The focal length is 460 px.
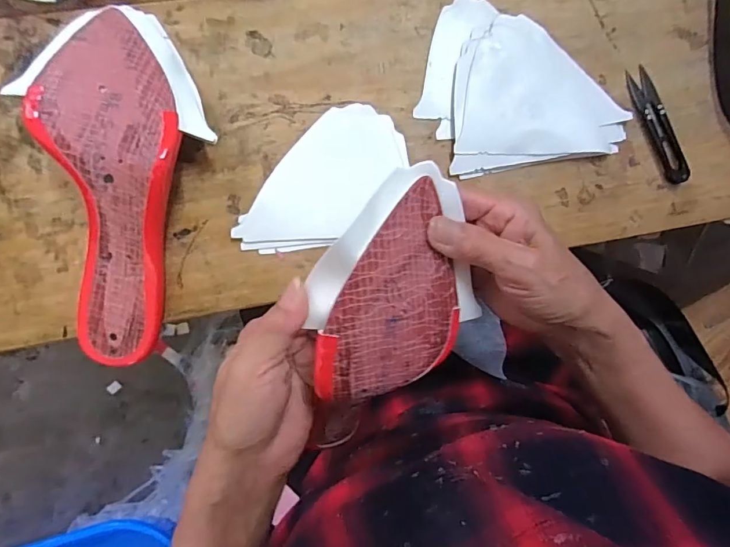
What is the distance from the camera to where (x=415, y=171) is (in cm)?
25.6

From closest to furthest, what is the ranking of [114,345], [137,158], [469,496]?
[469,496] → [137,158] → [114,345]

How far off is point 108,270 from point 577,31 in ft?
1.36

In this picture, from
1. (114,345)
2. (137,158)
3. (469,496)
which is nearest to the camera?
(469,496)

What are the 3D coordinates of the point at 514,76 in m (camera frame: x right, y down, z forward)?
(0.123, -0.162, 0.363)

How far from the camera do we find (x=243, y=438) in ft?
0.86

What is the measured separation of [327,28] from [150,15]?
0.431ft

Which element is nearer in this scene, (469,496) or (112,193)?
(469,496)

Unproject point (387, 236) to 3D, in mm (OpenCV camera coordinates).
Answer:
(13, -21, 251)

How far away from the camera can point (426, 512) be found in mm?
199

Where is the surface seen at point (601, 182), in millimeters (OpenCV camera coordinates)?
(204, -78, 375)

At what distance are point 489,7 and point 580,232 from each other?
20.1cm

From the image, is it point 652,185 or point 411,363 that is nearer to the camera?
point 411,363

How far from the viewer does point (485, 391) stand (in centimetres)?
40.3

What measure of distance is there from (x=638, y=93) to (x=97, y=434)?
1.16 meters

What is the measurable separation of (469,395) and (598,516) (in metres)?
0.20

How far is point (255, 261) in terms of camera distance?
36.3cm

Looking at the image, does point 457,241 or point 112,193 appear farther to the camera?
point 112,193

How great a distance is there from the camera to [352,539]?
0.21 m

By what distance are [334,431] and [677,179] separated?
0.36 meters

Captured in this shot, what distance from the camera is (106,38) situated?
337 mm

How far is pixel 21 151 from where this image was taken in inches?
14.24

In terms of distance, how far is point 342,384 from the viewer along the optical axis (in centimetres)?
26.6
